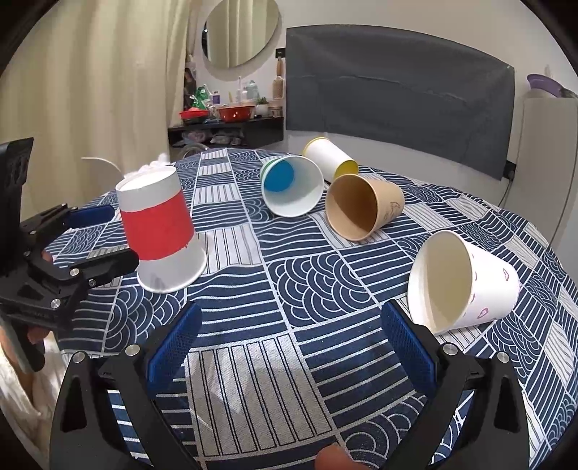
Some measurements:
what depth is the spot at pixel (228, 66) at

The spot at pixel (228, 66) sits about 995 mm away.

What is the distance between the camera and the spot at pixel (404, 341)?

Roughly 81 mm.

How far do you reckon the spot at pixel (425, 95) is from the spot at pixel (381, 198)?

I'd say 918 mm.

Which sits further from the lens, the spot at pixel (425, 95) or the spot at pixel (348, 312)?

The spot at pixel (425, 95) is the farther one.

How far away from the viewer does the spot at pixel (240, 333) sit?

It's about 140 mm away.

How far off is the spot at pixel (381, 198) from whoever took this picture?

The camera is 201 mm from the spot at pixel (381, 198).

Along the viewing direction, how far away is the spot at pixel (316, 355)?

The camera is 128 mm from the spot at pixel (316, 355).

